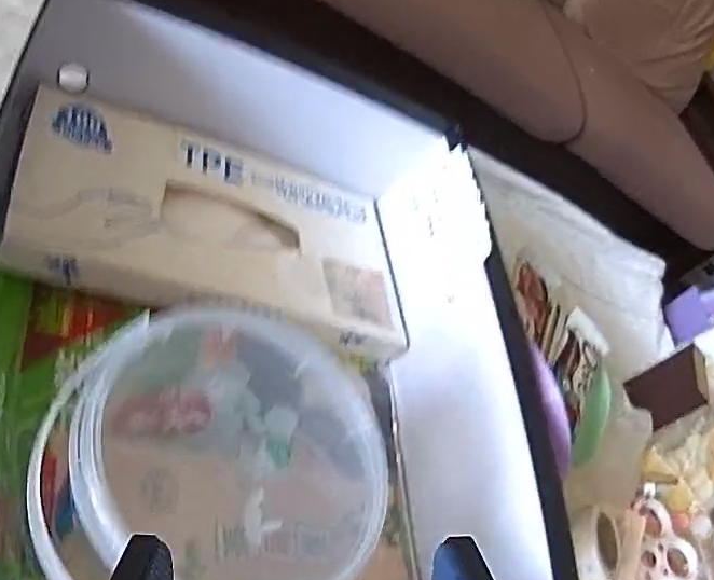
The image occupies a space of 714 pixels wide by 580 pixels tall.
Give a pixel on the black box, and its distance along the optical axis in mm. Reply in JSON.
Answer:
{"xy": [532, 377], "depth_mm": 347}

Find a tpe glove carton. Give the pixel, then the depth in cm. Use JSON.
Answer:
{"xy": [197, 216], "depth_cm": 39.6}

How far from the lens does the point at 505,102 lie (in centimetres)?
116.7

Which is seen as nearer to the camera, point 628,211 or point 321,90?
point 321,90

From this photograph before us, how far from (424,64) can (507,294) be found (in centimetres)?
82.7

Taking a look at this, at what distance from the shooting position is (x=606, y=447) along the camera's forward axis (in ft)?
1.721

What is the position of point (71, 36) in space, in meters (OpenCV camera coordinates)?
(-0.161, -0.154, 0.345)

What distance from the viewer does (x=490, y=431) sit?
0.357m

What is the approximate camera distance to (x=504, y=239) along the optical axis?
0.644m

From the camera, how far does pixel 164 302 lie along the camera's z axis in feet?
1.151

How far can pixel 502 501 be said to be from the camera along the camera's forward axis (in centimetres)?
33.4

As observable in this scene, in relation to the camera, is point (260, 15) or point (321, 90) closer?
point (321, 90)

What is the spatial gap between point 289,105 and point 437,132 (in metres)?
0.105

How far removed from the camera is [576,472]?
481 millimetres

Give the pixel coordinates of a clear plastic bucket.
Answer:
(214, 480)

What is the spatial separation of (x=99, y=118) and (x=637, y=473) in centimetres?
51.0

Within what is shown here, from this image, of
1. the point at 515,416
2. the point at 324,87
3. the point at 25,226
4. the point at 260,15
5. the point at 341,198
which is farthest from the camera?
the point at 260,15

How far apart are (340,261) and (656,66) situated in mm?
1549

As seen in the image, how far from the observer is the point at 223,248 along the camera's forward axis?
0.389 metres

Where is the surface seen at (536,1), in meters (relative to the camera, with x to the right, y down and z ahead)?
(0.416, -0.668, 1.394)
